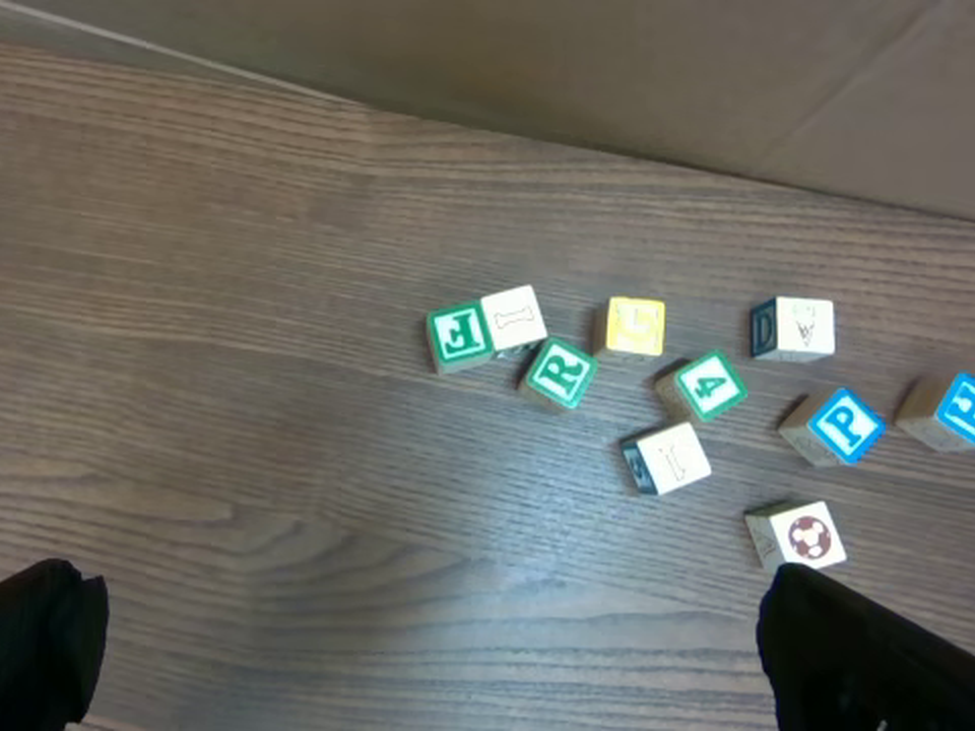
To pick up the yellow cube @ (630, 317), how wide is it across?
Roughly 0.035 meters.
